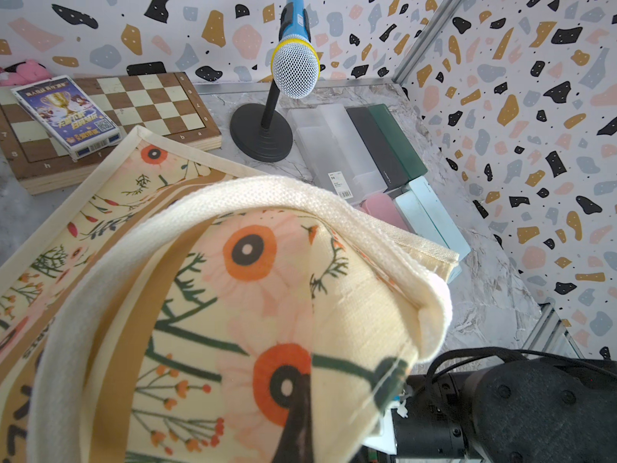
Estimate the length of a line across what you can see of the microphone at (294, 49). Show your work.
True size ≈ 4.1 cm
Edges: (272, 55), (311, 45)
Size in pixels = √((311 − 272)² + (55 − 45)²) = 40 px
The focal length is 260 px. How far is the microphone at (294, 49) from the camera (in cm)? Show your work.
Distance = focal length × true size / size in pixels = 260 × 4.1 / 40 = 26.6 cm
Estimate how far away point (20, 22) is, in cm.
30.7
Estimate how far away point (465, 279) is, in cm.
58.2
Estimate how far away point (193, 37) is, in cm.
41.8
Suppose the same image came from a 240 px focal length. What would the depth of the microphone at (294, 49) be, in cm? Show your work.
Distance = focal length × true size / size in pixels = 240 × 4.1 / 40 = 24.6 cm
